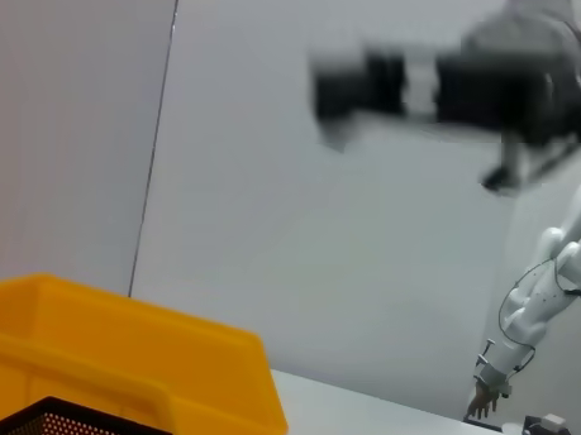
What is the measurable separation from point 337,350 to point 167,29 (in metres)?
0.403

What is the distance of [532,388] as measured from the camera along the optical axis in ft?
8.307

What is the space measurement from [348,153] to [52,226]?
0.322 meters

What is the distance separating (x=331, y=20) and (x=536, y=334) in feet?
4.466

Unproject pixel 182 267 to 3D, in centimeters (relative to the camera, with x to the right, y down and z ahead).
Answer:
(-12.4, 5.8, 88.7)

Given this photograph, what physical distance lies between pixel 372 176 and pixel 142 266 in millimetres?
286

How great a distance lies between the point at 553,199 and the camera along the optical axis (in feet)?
8.275

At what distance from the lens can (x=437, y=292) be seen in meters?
0.839

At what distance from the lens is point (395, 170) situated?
836mm

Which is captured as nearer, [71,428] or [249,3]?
[71,428]

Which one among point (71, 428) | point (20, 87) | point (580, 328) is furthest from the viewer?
point (580, 328)

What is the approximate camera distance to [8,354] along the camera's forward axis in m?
0.441

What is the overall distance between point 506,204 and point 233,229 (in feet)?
0.982

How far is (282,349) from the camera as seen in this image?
0.874 meters

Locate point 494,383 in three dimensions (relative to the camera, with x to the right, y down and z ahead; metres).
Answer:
(0.546, 0.447, 2.059)

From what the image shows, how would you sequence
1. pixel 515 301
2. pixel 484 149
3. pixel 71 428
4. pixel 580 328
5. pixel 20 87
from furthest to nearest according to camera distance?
pixel 580 328 → pixel 515 301 → pixel 484 149 → pixel 20 87 → pixel 71 428

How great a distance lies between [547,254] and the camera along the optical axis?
2151mm

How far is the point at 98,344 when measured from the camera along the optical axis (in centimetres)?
56.8

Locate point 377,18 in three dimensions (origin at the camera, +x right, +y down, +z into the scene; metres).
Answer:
(0.092, -0.210, 0.825)

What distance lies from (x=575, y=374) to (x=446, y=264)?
74.26 inches

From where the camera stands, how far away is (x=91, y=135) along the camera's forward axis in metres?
0.741

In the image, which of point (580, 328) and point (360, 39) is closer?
point (360, 39)
